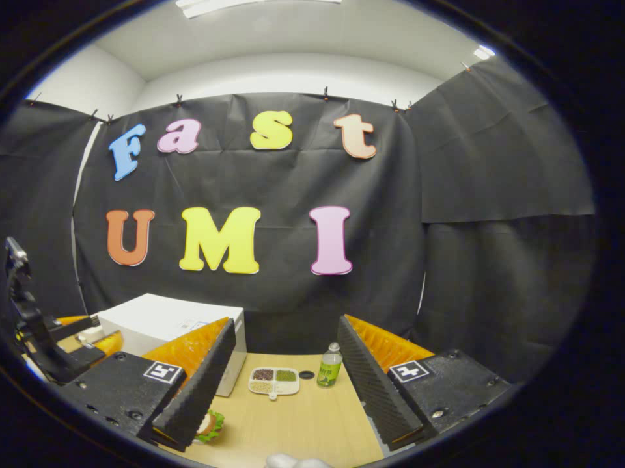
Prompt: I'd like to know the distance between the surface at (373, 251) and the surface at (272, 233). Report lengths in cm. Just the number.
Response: 43.1

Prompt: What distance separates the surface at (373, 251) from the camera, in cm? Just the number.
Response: 85.4

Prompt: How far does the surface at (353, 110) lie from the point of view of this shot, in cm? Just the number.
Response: 87.9

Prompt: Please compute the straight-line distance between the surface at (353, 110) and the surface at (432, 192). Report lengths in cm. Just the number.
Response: 59.7

